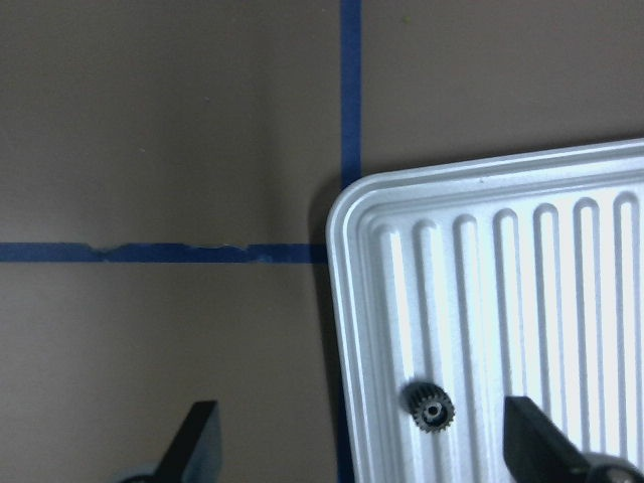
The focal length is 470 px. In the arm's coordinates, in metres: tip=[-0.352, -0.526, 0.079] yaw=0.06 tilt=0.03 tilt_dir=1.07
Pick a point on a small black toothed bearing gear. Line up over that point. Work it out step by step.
Small black toothed bearing gear: at (430, 405)
Spot straight below the gripper: (346, 344)
Error right in the picture ≈ 0.042 m
Error up in the picture ≈ -0.032 m
Picture right, in the arm's axes = (cos(yaw), sin(yaw)) = (cos(0.06), sin(0.06)) = (0.998, 0.060)
Picture up, in the arm's axes = (-sin(yaw), cos(yaw)) = (-0.060, 0.998)
Move = error right × picture right + error up × picture up = 0.042 × (0.998, 0.060) + (-0.032) × (-0.060, 0.998) = (0.044, -0.029) m
Goal = tip + move = (-0.352, -0.526) + (0.044, -0.029) = (-0.308, -0.555) m
Length of the move = √(0.044² + (-0.029)²) = 0.053 m
Lined up before moving (within 0.02 m)? 0.053 ≥ 0.02, so no
